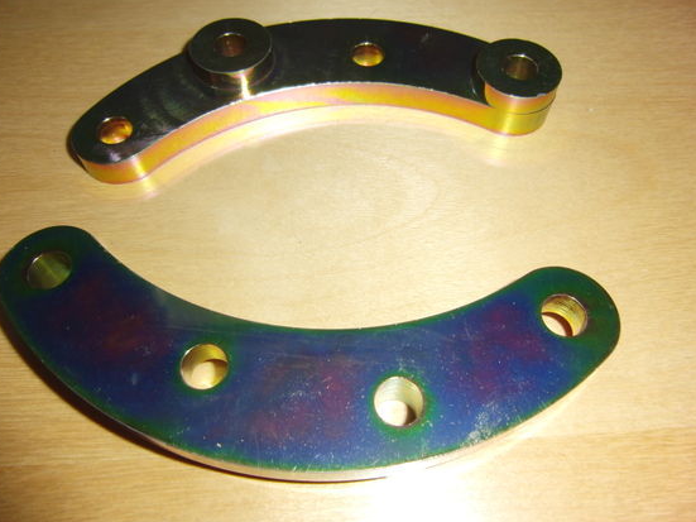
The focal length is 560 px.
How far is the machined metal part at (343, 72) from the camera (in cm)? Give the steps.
Opposite edges: (71, 126), (561, 65)
Actual span: about 17.1 cm
Apparent span = sqrt((561 - 71)^2 + (126 - 65)^2) = 494 px
Distance from the camera = focal length * actual span / apparent span = 560 * 17.1 / 494 = 19.4 cm
